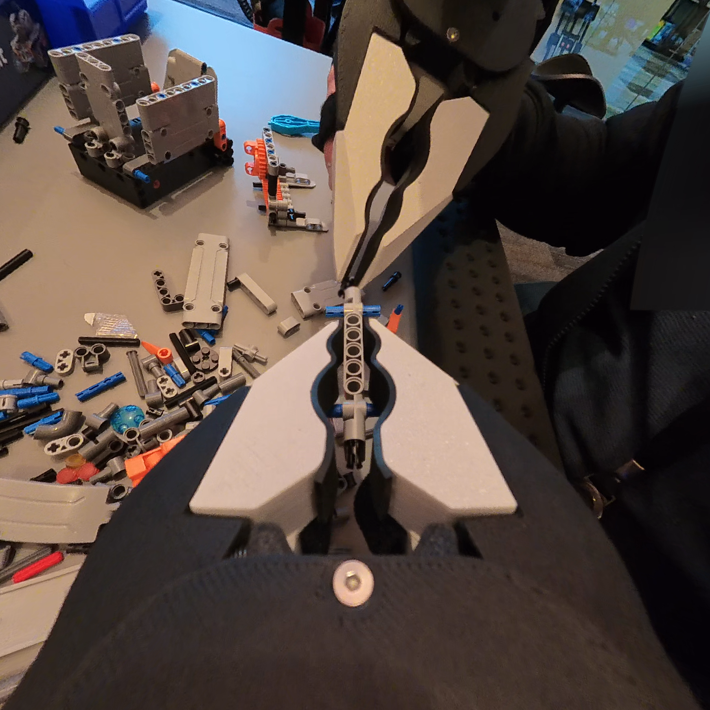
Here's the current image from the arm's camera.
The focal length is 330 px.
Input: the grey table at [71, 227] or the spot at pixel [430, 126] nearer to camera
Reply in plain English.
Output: Between the grey table at [71, 227] and the spot at pixel [430, 126], the one more in the foreground is the spot at pixel [430, 126].
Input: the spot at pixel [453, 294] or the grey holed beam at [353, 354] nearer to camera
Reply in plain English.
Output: Between the spot at pixel [453, 294] and the grey holed beam at [353, 354], the one more in the foreground is the grey holed beam at [353, 354].
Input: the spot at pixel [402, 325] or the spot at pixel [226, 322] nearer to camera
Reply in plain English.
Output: Between the spot at pixel [402, 325] and the spot at pixel [226, 322], the one more in the foreground is the spot at pixel [226, 322].
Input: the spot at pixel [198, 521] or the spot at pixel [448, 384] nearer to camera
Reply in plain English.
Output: Between the spot at pixel [198, 521] and the spot at pixel [448, 384], the one more in the foreground is the spot at pixel [198, 521].
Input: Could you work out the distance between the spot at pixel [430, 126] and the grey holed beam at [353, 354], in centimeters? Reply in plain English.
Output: From the spot at pixel [430, 126] to the grey holed beam at [353, 354] it is 11.1cm.
